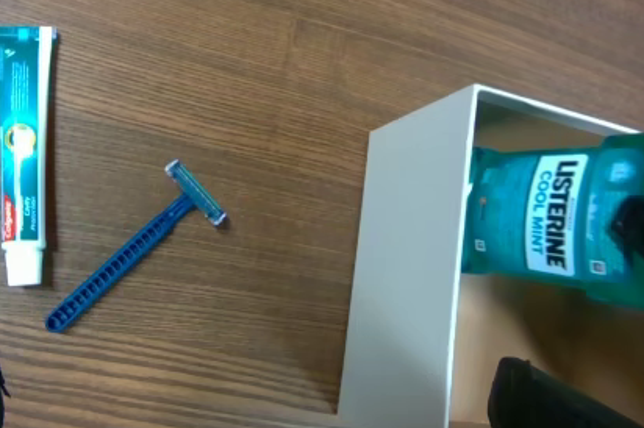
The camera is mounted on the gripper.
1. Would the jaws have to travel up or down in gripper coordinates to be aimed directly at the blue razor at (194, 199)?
down
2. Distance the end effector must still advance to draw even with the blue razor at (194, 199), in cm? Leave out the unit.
19.1
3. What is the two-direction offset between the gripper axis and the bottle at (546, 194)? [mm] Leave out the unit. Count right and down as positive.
(135, 25)
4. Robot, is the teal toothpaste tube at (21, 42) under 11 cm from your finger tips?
no
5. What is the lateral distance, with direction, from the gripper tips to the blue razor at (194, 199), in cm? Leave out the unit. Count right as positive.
-3.1
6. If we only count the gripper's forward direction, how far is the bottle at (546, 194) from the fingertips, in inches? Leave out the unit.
5.4
